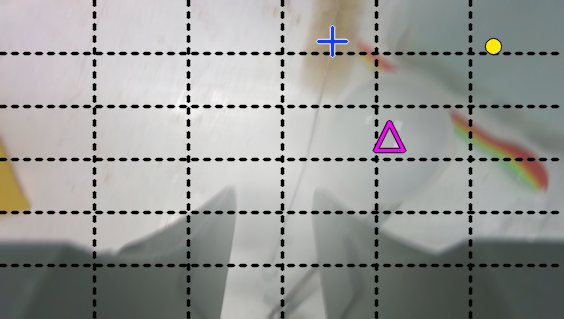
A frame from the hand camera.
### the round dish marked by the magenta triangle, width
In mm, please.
Approximately 65 mm.

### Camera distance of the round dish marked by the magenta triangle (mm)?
Approximately 147 mm.

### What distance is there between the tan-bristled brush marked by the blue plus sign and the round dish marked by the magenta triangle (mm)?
Approximately 59 mm.

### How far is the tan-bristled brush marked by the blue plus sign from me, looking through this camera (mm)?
Approximately 154 mm.

